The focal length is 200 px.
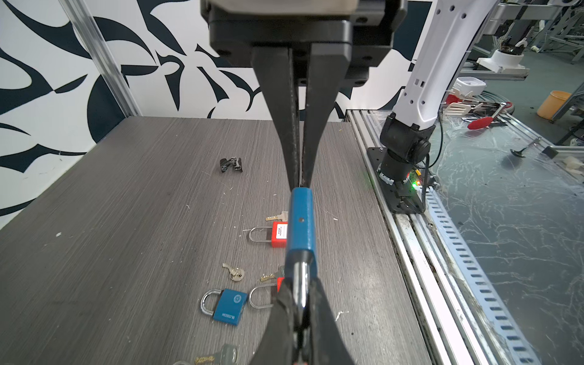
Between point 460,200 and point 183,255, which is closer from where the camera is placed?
point 183,255

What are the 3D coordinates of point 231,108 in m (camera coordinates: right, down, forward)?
(-0.236, -0.215, 0.704)

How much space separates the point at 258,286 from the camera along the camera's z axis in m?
0.314

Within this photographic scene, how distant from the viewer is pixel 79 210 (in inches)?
15.70

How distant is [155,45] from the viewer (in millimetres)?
580

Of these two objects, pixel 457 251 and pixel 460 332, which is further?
pixel 457 251

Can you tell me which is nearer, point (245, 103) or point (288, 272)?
point (288, 272)

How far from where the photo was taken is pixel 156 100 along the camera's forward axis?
0.679 meters

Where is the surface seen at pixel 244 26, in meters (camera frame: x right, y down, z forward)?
(-0.026, -0.065, 0.096)

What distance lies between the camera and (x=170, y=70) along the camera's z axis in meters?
0.622

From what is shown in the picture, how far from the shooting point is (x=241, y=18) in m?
0.095

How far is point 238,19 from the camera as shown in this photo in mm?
95

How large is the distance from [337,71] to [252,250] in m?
0.323

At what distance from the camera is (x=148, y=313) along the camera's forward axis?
286 mm

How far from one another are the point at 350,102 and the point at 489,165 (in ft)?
1.383

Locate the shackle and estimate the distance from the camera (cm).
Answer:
[300,281], 8.2 cm

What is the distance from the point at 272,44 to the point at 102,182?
55.6cm

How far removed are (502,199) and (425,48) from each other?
0.372m
